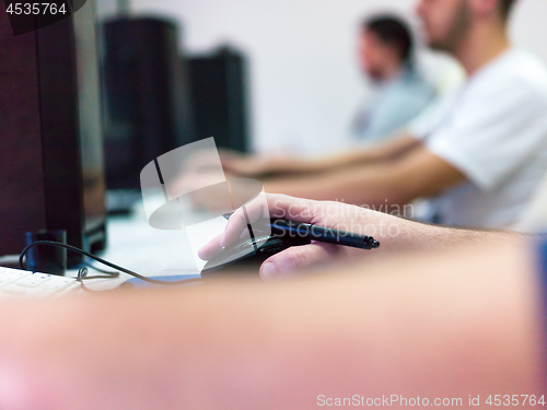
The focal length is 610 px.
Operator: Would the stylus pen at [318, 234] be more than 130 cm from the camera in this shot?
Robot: Nope.
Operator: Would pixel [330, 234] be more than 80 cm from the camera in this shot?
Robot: Nope.
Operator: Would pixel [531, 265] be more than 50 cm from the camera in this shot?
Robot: Nope.
